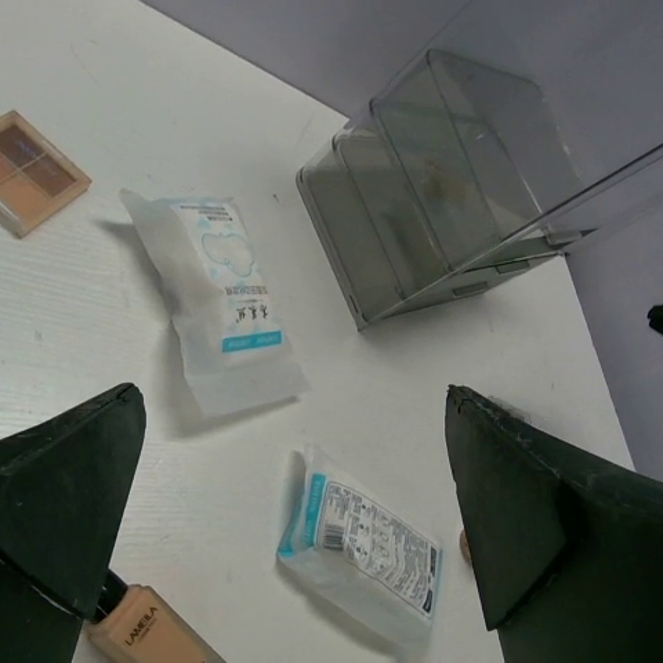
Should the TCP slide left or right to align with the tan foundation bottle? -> left
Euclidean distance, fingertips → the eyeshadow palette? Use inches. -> 12.1
